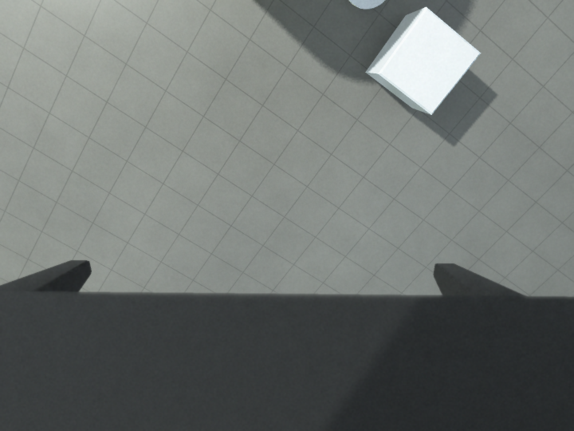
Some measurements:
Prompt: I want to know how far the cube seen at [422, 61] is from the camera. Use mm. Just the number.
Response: 164

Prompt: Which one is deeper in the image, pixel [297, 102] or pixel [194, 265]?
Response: pixel [194, 265]

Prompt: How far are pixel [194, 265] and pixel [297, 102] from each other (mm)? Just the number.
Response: 115

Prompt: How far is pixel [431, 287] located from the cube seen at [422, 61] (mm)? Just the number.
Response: 139

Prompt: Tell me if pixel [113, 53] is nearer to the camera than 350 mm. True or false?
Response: True.

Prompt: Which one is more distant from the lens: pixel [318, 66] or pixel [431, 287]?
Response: pixel [431, 287]

